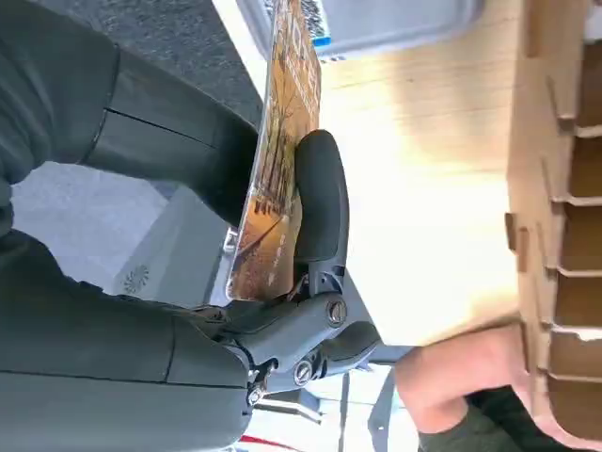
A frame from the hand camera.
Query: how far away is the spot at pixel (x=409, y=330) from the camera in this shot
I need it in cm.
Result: 51.3 centimeters.
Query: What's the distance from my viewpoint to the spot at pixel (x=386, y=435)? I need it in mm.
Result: 3131 millimeters.
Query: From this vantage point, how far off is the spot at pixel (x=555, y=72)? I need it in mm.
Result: 115 millimeters.
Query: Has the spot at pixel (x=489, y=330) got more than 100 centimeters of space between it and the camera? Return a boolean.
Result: False
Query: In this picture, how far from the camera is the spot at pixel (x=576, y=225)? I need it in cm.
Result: 14.6 centimeters.
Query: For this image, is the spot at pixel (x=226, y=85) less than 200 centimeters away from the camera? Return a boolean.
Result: True
